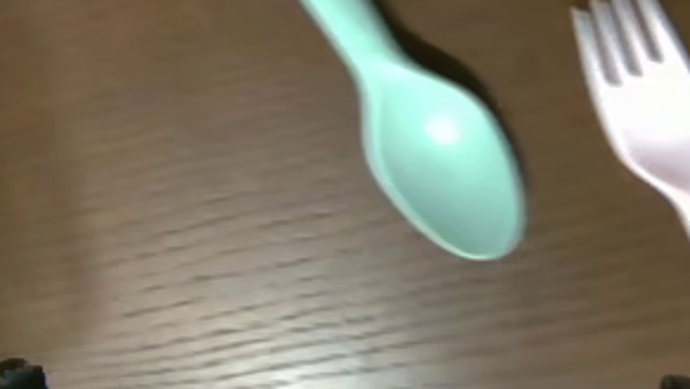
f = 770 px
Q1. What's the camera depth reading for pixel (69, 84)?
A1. About 21.3 centimeters.

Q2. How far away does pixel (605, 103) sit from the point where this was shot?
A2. About 20.0 centimeters.

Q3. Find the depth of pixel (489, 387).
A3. About 22.4 centimeters.

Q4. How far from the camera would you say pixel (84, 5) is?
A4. About 20.7 centimeters.

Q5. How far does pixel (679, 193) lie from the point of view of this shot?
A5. About 20.2 centimeters.

